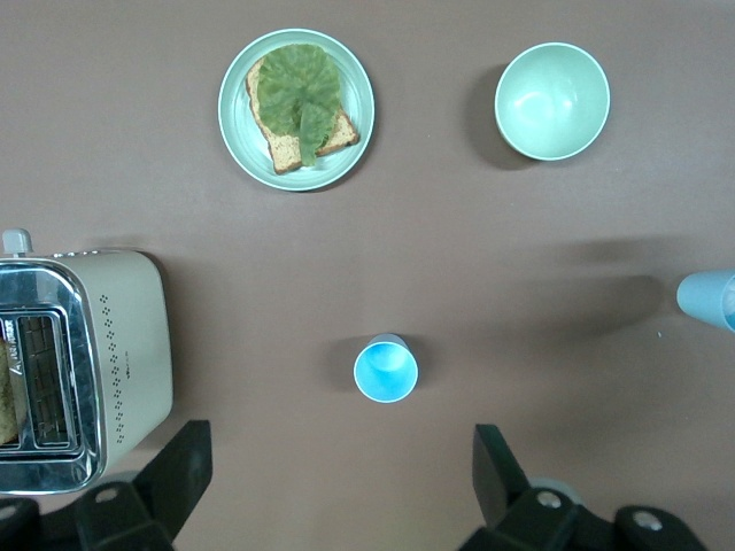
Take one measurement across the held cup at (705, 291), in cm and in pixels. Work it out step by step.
Actual size ~ 6.1 cm
Endpoints: (705, 272), (705, 321)
Size in the image = 321 - 272 = 49 px
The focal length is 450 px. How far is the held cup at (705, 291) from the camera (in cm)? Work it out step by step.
Distance = focal length * actual size / size in the image = 450 * 6.1 / 49 = 56.0 cm
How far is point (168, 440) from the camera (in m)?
0.646
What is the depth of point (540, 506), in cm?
10.3
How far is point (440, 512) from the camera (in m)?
0.650
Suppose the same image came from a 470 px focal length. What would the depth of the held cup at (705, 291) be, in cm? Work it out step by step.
Distance = focal length * actual size / size in the image = 470 * 6.1 / 49 = 58.5 cm
